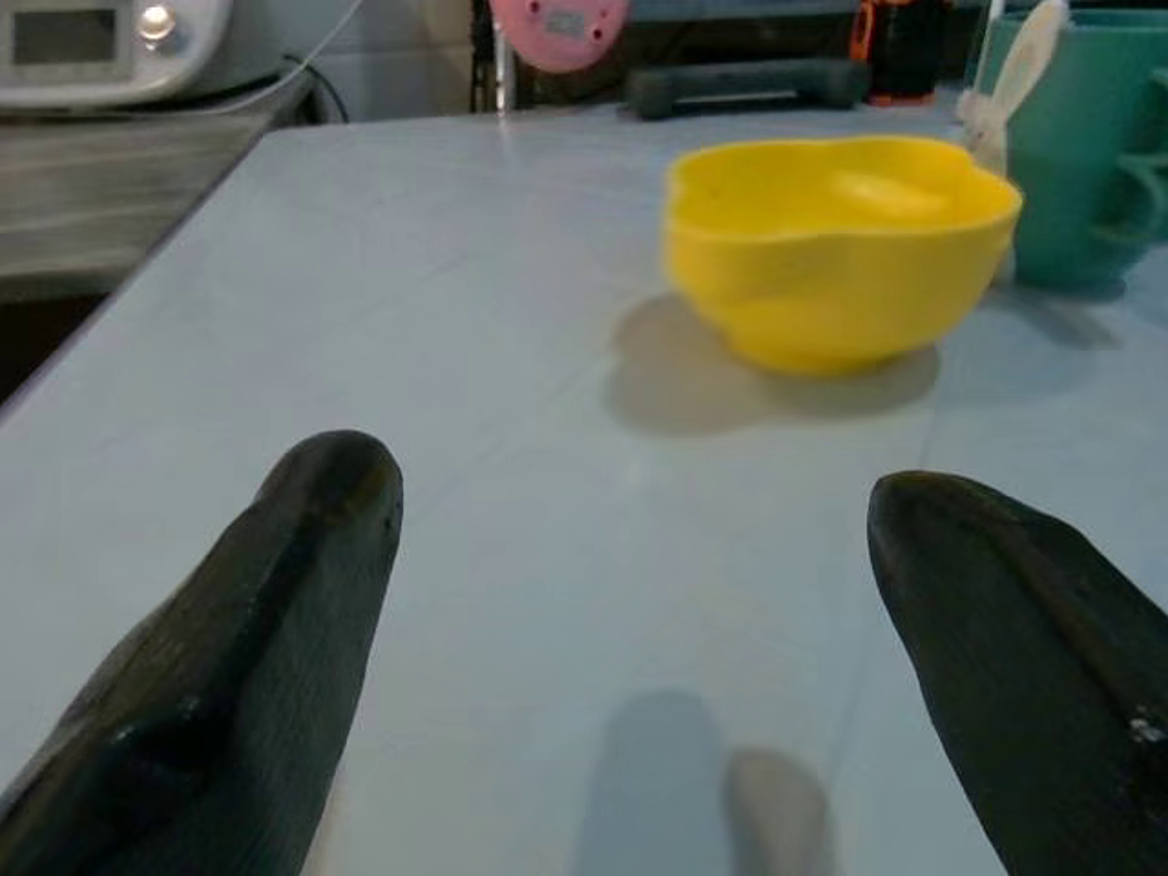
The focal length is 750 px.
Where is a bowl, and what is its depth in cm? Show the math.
Location: (829, 247)
Edge pixels: (665, 255), (1006, 255)
Span in the image = 1006 − 665 = 341 px
Real span ≈ 9.6 cm
Depth = focal length × real span / span in the image = 750 × 9.6 / 341 = 21.1 cm
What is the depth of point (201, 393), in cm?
23.8
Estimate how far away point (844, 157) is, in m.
0.273
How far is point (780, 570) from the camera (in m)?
0.167
